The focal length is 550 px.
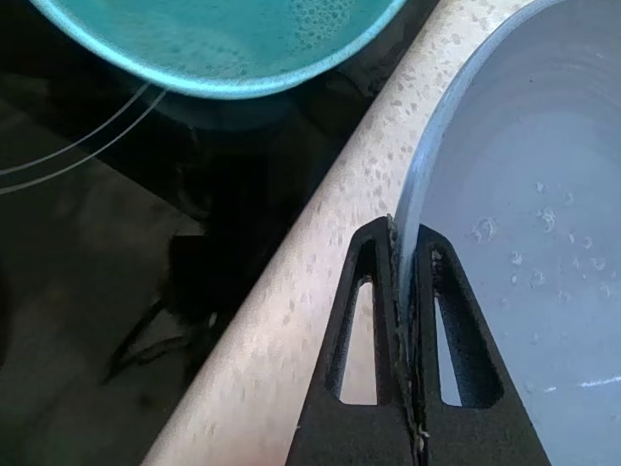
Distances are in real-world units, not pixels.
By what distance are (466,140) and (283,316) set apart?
94 millimetres

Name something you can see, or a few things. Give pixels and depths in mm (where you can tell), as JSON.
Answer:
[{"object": "grey-blue plate", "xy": [601, 274], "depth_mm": 192}, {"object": "teal bowl", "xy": [211, 20]}]

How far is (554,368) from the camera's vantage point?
0.607ft

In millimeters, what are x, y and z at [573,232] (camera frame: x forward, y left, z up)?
(187, -91, 0)

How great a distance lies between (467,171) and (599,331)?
0.272 feet

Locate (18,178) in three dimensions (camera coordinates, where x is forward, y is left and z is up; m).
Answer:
(0.191, 0.097, 0.018)

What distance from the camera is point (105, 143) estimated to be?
19.5cm

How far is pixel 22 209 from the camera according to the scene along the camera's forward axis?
19.2 cm

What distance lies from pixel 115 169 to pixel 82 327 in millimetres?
57

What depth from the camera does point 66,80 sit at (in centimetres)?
19.0

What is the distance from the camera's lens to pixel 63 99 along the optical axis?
0.626 feet

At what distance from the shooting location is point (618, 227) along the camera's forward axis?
0.639ft

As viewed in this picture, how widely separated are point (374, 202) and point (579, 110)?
77mm

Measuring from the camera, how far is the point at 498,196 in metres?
0.173

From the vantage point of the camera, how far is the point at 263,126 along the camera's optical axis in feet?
0.662
